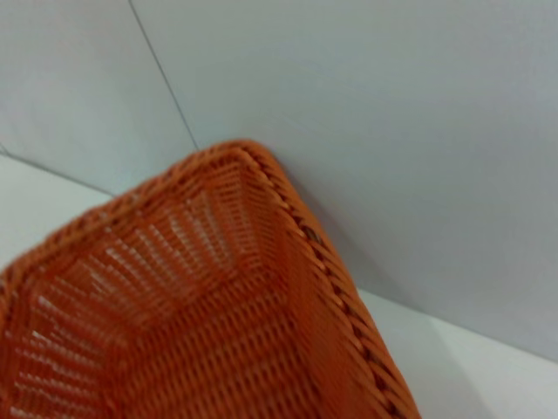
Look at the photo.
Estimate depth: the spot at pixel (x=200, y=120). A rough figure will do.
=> around 357 millimetres
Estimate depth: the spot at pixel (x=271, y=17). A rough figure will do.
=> around 256 millimetres
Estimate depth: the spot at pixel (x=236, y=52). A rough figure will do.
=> around 288 millimetres
